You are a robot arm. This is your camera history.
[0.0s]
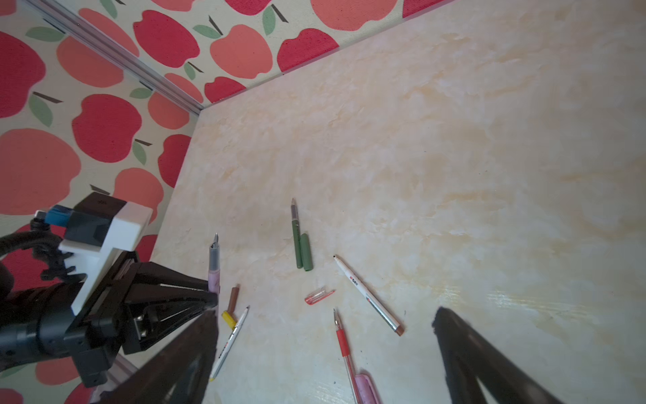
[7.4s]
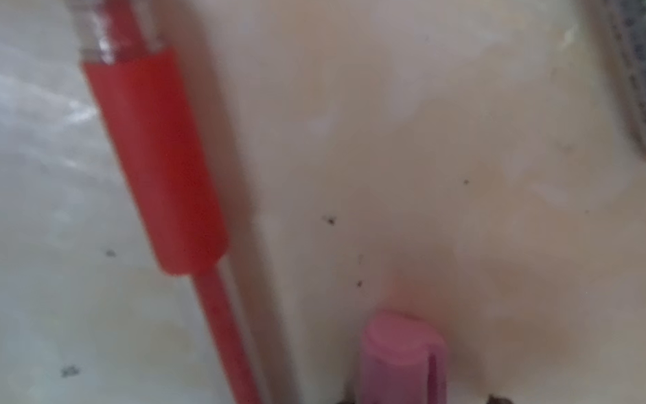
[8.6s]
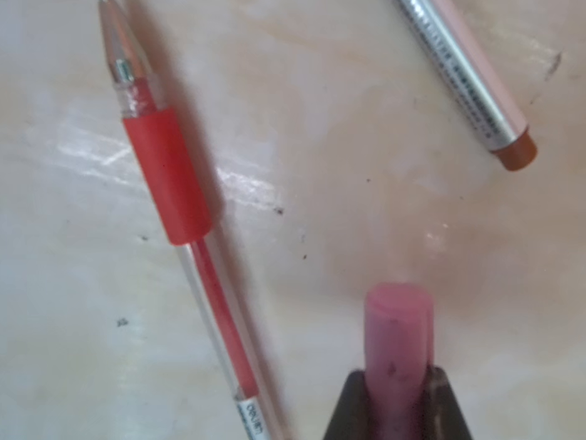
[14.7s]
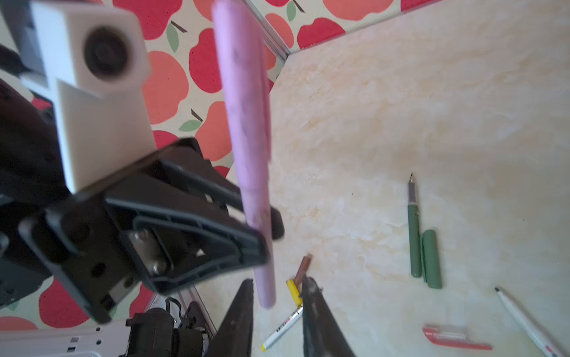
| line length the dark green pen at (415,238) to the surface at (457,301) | 6.4 centimetres |
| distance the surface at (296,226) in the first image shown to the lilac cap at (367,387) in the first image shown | 23.6 centimetres |
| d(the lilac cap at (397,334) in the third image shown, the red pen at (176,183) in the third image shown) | 5.8 centimetres |
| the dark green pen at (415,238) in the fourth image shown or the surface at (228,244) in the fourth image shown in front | the surface at (228,244) in the fourth image shown |
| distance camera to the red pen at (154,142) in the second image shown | 6.6 centimetres |
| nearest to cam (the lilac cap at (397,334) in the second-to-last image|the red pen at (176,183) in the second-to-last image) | the lilac cap |
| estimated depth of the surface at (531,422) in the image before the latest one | 13.2 centimetres |
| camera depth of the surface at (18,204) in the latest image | 14.1 centimetres |
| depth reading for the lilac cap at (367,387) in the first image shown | 27.1 centimetres |
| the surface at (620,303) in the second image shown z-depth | 8.8 centimetres |
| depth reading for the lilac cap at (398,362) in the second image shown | 8.5 centimetres |
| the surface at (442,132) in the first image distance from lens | 33.3 centimetres |
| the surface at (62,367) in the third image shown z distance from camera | 14.5 centimetres |
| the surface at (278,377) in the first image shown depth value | 34.1 centimetres |
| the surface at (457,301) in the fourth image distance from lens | 24.2 centimetres |
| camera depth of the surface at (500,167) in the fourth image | 25.9 centimetres |
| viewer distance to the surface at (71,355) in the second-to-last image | 14.2 centimetres |
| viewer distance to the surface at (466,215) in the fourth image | 26.2 centimetres |
